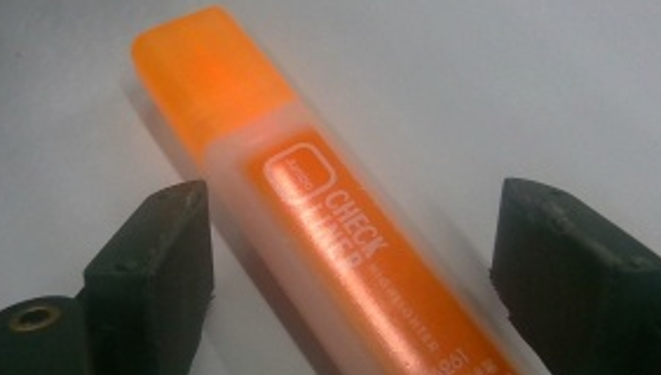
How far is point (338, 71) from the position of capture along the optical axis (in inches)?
5.47

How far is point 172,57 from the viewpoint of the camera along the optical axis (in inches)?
4.51

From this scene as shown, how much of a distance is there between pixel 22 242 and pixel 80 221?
0.042ft

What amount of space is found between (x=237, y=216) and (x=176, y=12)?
0.256 feet

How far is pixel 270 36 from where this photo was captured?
0.145 metres

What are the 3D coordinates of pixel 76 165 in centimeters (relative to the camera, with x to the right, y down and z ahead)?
(-6.0, -0.5, 11.9)

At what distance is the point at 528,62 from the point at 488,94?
18mm

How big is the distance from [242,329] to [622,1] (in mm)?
148

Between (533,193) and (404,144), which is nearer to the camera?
(533,193)

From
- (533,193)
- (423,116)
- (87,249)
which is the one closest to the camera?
(533,193)

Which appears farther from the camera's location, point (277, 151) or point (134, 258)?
point (277, 151)

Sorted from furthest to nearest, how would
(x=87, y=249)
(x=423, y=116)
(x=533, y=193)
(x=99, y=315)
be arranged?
(x=423, y=116) > (x=87, y=249) > (x=533, y=193) > (x=99, y=315)

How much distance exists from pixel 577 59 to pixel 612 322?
9.9 cm

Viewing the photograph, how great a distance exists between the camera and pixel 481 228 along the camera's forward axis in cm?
11.5

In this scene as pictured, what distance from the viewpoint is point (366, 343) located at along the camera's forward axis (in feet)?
0.278

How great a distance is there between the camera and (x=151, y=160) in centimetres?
12.1

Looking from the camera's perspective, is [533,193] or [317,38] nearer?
[533,193]

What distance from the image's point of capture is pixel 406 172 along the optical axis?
0.122 metres

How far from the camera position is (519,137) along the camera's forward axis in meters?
0.129

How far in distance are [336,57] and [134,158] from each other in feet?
0.196

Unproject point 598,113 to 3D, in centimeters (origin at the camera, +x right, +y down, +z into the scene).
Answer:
(6.9, -1.9, 13.5)

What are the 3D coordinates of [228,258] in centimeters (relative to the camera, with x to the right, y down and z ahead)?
(-2.2, 1.5, 10.8)

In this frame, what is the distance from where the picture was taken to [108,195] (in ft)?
0.378
